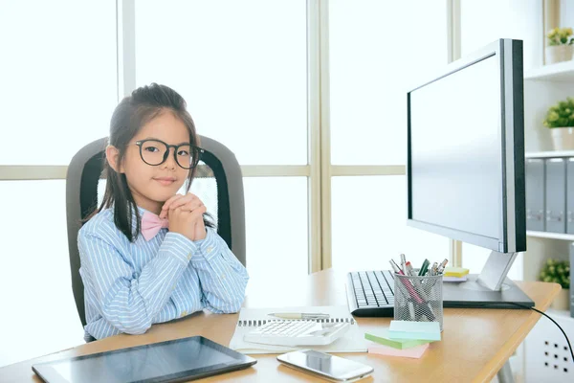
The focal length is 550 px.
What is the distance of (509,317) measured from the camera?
1.07 metres

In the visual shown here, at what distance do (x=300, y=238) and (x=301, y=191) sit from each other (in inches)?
8.2

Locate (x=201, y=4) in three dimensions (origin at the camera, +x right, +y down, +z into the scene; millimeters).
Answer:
(-325, -711, 2107)

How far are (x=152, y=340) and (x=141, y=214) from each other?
0.29 meters

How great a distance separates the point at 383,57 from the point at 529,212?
1014 mm

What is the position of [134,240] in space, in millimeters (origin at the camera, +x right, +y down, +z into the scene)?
(-306, 99, 1111)

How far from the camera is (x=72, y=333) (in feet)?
5.91

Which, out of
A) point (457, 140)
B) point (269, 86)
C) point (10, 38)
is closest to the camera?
point (457, 140)

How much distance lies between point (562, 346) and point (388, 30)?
5.41ft

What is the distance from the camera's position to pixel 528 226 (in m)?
2.65

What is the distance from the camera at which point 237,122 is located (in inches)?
87.7

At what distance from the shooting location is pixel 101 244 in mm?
1026

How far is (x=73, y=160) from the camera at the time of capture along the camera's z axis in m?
1.24

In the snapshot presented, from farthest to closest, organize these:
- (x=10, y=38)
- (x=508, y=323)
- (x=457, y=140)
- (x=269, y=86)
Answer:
(x=269, y=86)
(x=10, y=38)
(x=457, y=140)
(x=508, y=323)

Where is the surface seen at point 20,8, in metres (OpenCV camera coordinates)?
(-0.80, -0.55, 1.66)

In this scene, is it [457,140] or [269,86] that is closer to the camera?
[457,140]

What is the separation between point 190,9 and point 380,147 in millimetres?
1148

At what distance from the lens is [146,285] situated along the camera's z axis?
1001mm

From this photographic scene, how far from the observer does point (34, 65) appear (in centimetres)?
170

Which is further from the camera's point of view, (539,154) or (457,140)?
(539,154)

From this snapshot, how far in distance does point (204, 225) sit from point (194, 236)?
6 cm

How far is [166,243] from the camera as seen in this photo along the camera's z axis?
41.3 inches

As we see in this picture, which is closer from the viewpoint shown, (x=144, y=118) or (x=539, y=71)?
(x=144, y=118)
